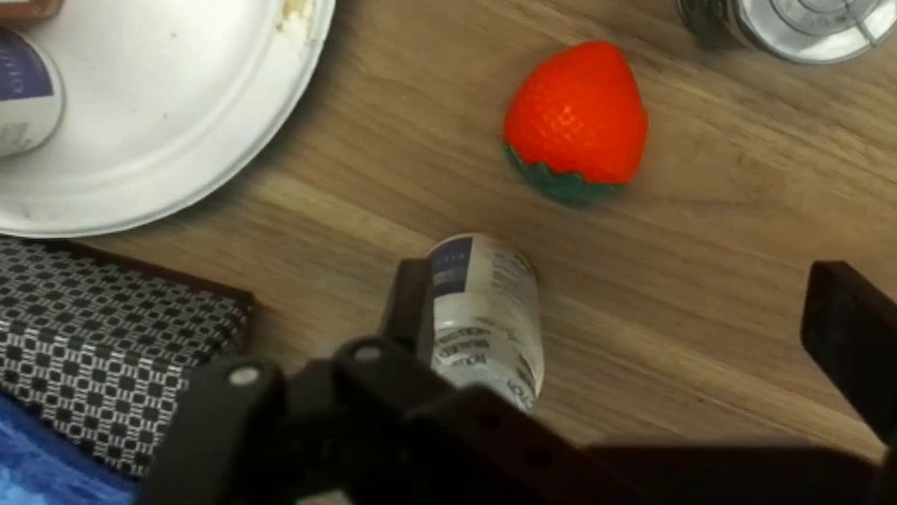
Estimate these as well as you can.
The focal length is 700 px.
Input: Would you mind estimating how wide the red strawberry at <578, 112> is?
Output: 4.5 centimeters
